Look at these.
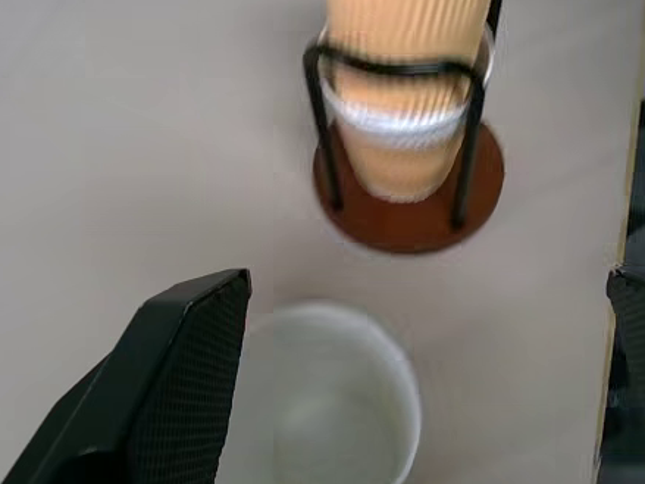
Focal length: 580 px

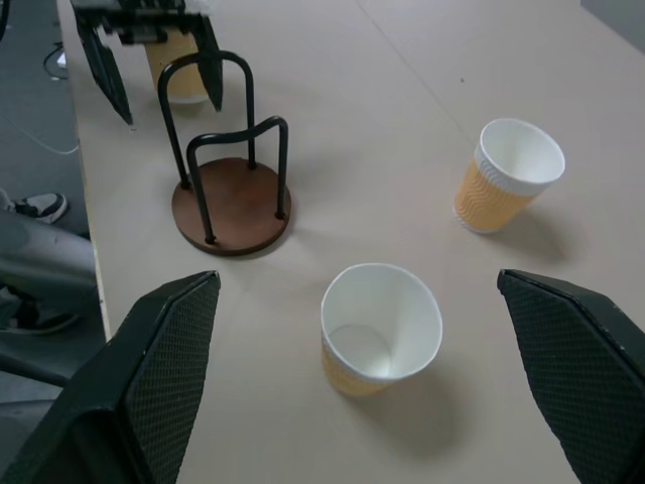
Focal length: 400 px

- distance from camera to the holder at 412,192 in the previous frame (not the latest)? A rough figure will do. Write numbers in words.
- twenty-nine centimetres
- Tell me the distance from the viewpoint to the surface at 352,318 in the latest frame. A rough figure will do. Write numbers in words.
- thirty-one centimetres
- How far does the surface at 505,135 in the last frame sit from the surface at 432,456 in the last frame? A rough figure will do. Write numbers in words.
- twenty-seven centimetres
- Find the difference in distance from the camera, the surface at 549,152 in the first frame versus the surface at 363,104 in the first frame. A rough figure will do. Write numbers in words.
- nine centimetres
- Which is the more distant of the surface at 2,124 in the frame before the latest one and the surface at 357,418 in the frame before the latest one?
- the surface at 2,124 in the frame before the latest one
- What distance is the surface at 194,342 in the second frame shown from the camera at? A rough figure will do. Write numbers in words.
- eight centimetres
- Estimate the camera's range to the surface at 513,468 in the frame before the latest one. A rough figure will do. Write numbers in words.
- twenty-five centimetres
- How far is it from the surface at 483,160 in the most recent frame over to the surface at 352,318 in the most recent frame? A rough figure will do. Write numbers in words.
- seventeen centimetres
